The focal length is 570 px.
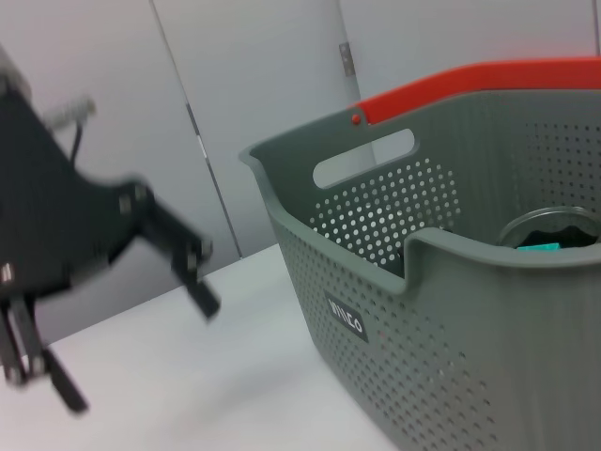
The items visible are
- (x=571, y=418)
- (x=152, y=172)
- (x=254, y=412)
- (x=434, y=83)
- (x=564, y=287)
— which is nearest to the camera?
(x=564, y=287)

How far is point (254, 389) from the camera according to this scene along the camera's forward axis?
50.0 cm

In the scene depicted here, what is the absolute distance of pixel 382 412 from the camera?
37.3 cm

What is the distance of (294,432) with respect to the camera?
434 mm

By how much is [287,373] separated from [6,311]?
0.805 ft

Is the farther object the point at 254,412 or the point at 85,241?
the point at 254,412

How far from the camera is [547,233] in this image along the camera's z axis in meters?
0.44

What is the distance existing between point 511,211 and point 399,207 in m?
0.11

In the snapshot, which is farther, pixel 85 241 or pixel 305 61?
pixel 305 61

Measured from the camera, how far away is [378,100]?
53.2cm

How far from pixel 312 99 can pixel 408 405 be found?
22.31 inches

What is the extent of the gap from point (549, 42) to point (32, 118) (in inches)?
15.48

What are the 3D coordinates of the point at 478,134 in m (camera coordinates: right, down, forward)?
(0.165, -0.090, 0.547)

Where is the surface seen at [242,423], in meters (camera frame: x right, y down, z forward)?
(-0.051, 0.157, 0.462)

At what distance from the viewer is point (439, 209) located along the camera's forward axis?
0.58 m

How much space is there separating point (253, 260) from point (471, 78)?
369 millimetres

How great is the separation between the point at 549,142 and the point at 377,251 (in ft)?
0.60

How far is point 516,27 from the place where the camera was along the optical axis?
49.6 cm

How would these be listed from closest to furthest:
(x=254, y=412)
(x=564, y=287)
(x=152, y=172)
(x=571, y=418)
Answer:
(x=564, y=287) < (x=571, y=418) < (x=254, y=412) < (x=152, y=172)

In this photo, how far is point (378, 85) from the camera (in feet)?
2.44

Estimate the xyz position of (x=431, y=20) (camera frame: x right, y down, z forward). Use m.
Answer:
(0.131, -0.218, 0.599)

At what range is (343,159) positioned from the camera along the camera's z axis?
0.86 metres
